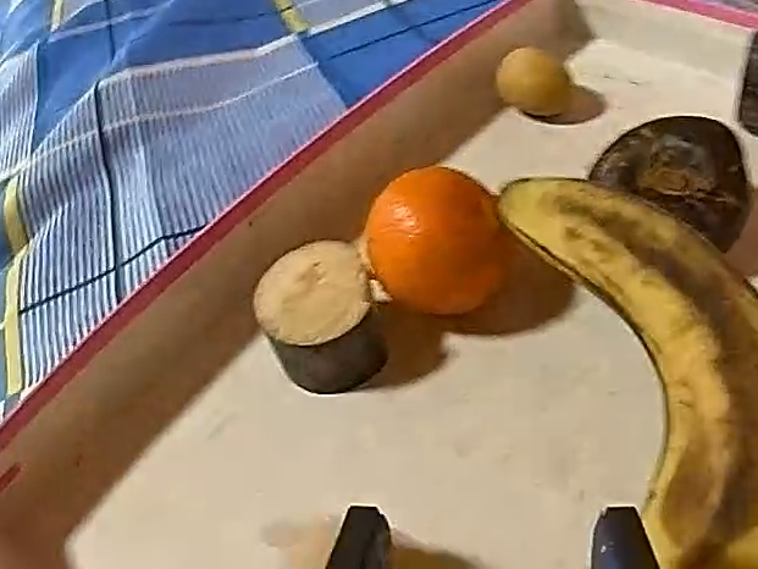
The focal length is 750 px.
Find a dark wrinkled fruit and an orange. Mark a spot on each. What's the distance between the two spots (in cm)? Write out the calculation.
Dark wrinkled fruit: at (679, 160), depth ≈ 19.9 cm
Orange: at (435, 238), depth ≈ 18.7 cm
Offset in the image plane ≈ 7.0 cm
Depth offset = 19.9 − 18.7 = 1.2 cm
Distance = √(offset in the image plane² + depth offset²) = √(7.0² + 1.2²) = 7.1 cm
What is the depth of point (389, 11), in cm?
35.4
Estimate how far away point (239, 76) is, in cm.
32.9
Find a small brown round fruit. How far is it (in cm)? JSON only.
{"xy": [530, 78], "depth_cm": 25.4}
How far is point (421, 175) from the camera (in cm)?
19.5
